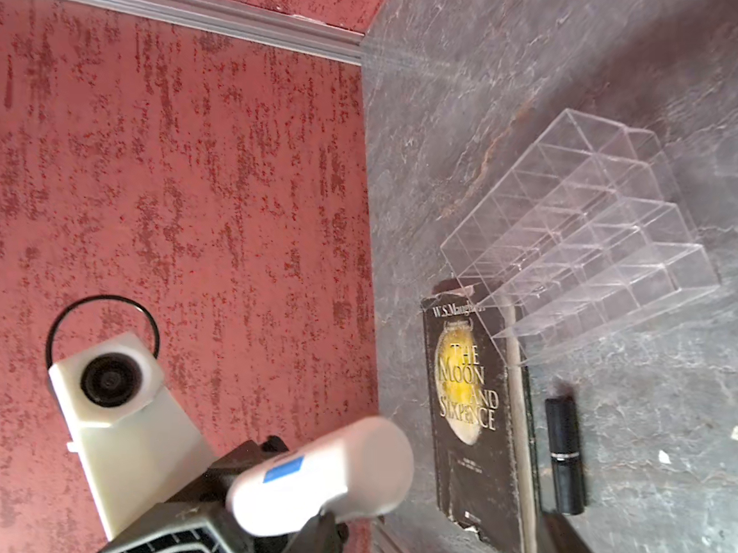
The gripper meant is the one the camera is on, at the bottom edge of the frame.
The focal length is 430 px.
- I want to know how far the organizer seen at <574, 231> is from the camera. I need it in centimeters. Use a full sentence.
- The z-distance from the camera to the organizer seen at <574, 231> is 31.2 cm.
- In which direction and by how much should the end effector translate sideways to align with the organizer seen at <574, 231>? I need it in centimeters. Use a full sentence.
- With respect to the gripper tips, the lateral displacement of the organizer seen at <574, 231> is 10.3 cm to the right.
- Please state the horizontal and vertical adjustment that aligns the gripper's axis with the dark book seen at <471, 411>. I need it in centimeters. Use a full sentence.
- Aligning the claw with the dark book seen at <471, 411> in the gripper's frame takes 3.7 cm to the right and 18.4 cm down.
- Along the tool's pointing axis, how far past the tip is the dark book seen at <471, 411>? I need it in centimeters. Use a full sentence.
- The remaining forward travel before the fingers are even with the dark book seen at <471, 411> is 25.5 cm.
